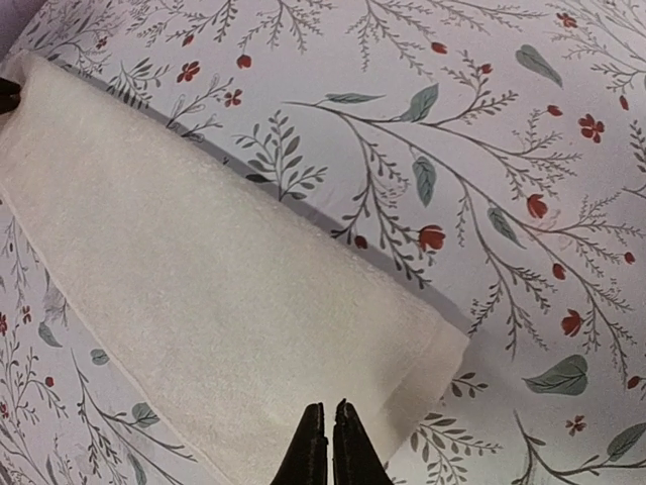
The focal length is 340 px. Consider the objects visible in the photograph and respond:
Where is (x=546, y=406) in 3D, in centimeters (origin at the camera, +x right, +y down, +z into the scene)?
(9.9, 7.4, 11.9)

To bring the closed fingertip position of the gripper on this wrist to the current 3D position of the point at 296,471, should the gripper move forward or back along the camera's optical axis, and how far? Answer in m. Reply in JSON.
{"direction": "back", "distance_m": 0.034}

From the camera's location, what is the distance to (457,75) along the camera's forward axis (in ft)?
0.51

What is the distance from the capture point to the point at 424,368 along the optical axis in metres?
0.13

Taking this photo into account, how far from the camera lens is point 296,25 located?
17.9cm

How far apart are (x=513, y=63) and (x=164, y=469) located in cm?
29.1

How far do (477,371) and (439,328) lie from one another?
0.03 metres

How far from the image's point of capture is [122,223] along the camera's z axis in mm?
171

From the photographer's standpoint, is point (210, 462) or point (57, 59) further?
point (57, 59)

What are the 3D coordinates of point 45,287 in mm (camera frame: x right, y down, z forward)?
(-193, 33, 183)

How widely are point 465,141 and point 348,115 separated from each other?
5.8cm

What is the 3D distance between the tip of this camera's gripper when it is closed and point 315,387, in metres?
0.05

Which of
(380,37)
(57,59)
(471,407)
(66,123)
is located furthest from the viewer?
(57,59)

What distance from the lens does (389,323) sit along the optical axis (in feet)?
0.45

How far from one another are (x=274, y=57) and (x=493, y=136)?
12.6 cm

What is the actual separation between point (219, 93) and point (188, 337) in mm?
134

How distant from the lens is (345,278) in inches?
5.70

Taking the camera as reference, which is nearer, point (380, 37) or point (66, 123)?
point (380, 37)

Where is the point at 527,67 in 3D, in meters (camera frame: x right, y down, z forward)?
(0.109, -0.093, 0.148)

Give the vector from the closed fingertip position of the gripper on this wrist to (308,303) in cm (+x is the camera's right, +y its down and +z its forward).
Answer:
(-0.8, -2.5, 5.2)

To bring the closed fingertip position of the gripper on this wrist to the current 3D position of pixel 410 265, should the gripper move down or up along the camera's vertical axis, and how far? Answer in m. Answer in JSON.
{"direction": "up", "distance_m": 0.042}

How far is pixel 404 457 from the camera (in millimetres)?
127

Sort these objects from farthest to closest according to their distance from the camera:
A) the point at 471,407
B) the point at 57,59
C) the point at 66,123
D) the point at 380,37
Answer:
the point at 57,59 → the point at 66,123 → the point at 380,37 → the point at 471,407

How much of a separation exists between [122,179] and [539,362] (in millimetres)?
236

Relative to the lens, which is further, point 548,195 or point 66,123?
point 66,123

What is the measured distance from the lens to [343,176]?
0.510 feet

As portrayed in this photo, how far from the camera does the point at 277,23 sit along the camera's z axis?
182mm
